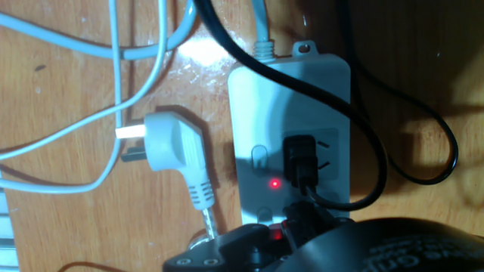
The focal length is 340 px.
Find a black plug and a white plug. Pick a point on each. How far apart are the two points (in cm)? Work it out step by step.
Black plug: pixel (298, 144), depth ~ 19.6 cm
White plug: pixel (172, 151), depth ~ 20.3 cm
Offset across the image ~ 7.4 cm
Depth offset = 20.3 - 19.6 = 0.7 cm
Distance = sqrt(offset across the image**2 + depth offset**2) = sqrt(7.4**2 + 0.7**2) = 7.4 cm
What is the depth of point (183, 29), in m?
0.19
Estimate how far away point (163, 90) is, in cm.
22.5
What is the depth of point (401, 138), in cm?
23.6
